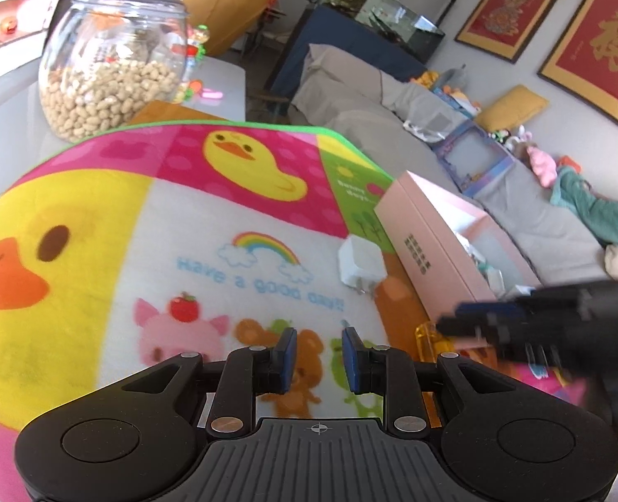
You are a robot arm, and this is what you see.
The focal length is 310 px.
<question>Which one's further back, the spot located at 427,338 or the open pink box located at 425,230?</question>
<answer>the open pink box</answer>
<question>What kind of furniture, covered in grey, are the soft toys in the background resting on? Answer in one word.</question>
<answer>Sofa</answer>
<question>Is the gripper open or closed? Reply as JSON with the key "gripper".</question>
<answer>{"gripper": "open"}</answer>
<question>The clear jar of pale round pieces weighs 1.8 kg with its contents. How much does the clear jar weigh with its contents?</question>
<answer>1.8 kg</answer>
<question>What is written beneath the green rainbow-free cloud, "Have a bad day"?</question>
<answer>No, it says "Have a good day", under a rainbow.</answer>
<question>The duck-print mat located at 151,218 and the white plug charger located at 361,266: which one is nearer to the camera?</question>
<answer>the duck-print mat</answer>
